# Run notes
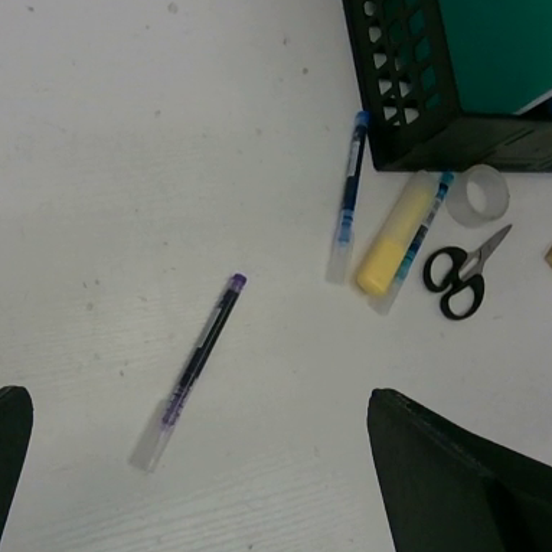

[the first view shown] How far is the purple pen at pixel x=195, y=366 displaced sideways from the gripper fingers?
Left: 1.0 cm
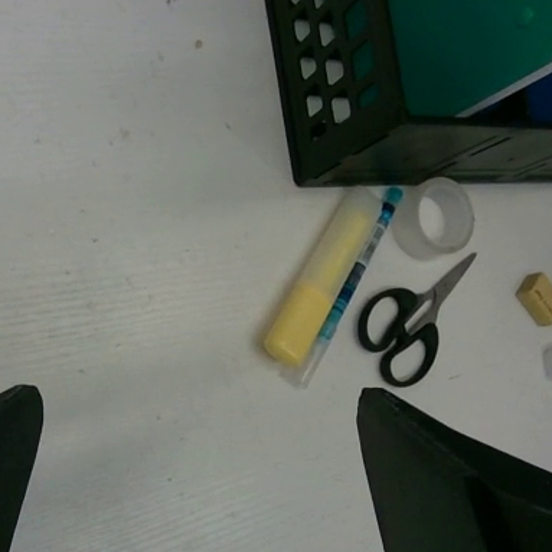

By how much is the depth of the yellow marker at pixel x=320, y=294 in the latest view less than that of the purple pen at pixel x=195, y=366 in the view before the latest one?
5.5 cm
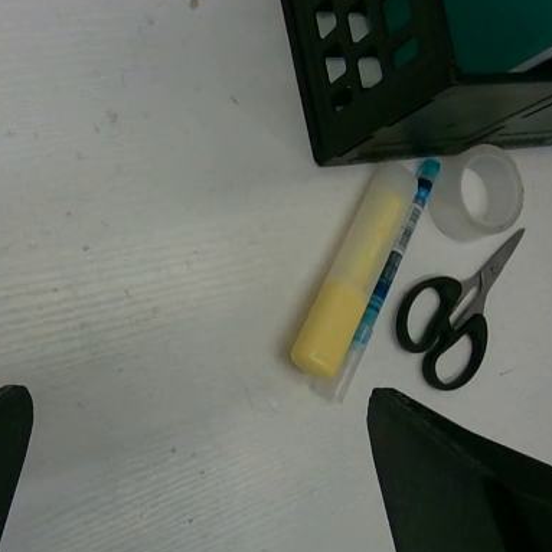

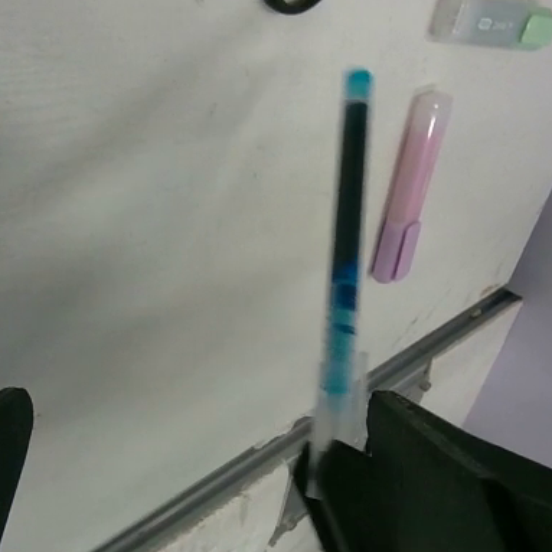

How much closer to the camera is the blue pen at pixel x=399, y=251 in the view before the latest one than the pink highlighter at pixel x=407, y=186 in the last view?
4.4 cm
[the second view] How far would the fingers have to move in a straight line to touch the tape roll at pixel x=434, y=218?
26.5 cm
